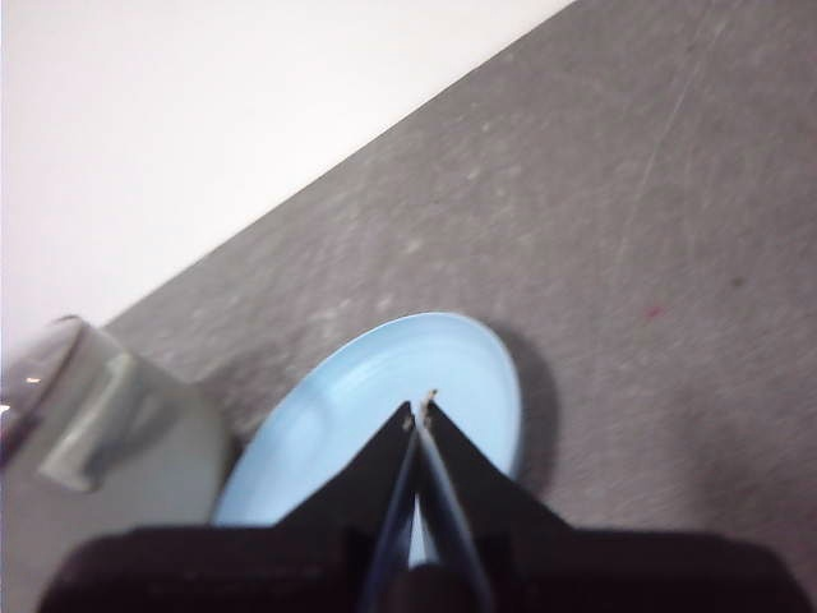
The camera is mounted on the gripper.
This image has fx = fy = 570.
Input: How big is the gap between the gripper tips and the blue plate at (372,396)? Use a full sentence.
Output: Distance from the claw tips to the blue plate at (372,396) is estimated at 0.231 metres.
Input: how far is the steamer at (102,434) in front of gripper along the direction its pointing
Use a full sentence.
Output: The fingertips would draw even with the steamer at (102,434) after a forward move of 0.122 metres.
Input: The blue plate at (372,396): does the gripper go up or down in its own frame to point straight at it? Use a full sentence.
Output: In the tool frame, pointing straight at the blue plate at (372,396) requires the gripper to move down.
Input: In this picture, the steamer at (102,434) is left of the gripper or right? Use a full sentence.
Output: Relative to the gripper, the steamer at (102,434) is on the left.
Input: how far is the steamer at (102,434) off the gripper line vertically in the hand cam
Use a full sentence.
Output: In the wrist camera image, the vertical offset of the steamer at (102,434) from the gripper's pointing line is 0.087 metres down.
